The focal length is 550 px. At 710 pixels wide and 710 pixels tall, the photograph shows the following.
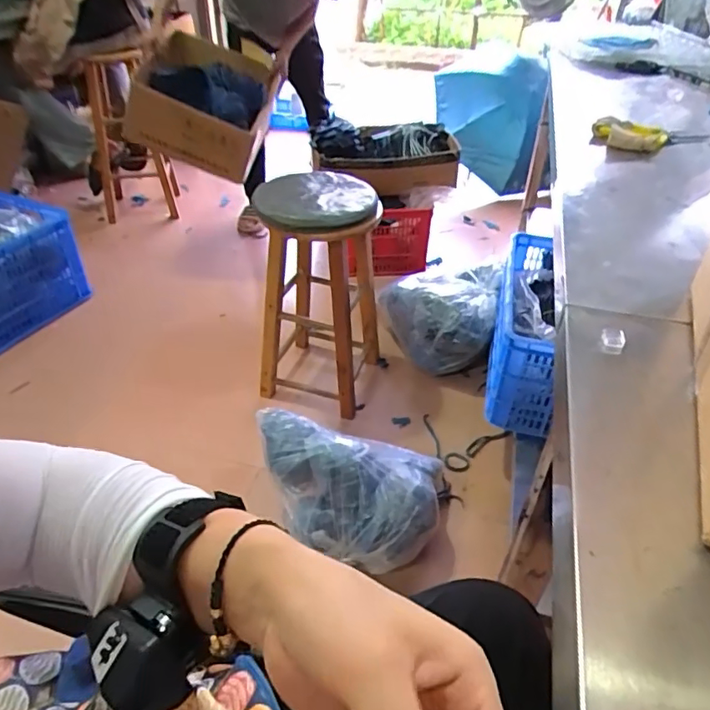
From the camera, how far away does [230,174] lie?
180.0 centimetres

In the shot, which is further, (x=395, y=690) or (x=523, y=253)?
(x=523, y=253)

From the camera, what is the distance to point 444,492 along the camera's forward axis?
138.8 centimetres

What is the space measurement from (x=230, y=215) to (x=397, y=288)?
4.740 feet

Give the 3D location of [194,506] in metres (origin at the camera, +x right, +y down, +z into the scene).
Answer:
(-0.084, 0.079, 0.288)

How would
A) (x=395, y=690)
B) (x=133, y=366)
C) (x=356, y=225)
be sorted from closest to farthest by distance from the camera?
(x=395, y=690) → (x=356, y=225) → (x=133, y=366)

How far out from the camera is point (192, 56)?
6.404 feet

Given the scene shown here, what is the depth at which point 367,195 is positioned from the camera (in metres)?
1.301

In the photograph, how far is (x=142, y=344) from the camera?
2079 mm

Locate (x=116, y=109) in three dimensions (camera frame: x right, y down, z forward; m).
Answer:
(-1.066, -1.096, 2.460)

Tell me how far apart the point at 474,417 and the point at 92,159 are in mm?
2091

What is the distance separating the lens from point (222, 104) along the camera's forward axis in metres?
1.845

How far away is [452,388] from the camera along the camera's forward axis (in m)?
1.641

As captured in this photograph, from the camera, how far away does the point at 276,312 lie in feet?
4.764

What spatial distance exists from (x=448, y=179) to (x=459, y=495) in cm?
121.9

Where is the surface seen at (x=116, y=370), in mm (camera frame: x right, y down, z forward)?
(-866, 56, 1999)

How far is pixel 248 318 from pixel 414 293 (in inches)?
27.08

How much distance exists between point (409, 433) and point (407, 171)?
1.038m

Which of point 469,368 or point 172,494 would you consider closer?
point 172,494

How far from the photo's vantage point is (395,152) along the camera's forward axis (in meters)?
2.091

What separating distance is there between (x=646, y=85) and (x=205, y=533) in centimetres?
169.8

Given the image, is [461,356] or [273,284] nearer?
[273,284]

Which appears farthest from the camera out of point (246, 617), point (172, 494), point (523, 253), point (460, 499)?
point (523, 253)
